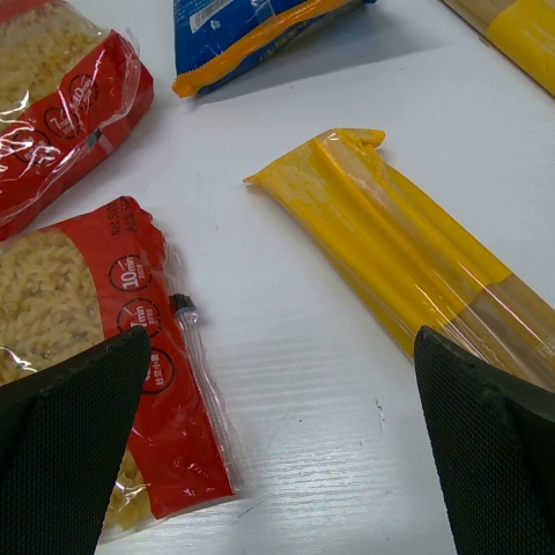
Question: Suppose a half-photo thumbnail must exclude the yellow packet seen at (x=411, y=263). Which half, right or left, should it show?
Answer: left

Question: Relative to the yellow packet seen at (x=411, y=263), is steering to the right a move toward or away from it?
Answer: toward

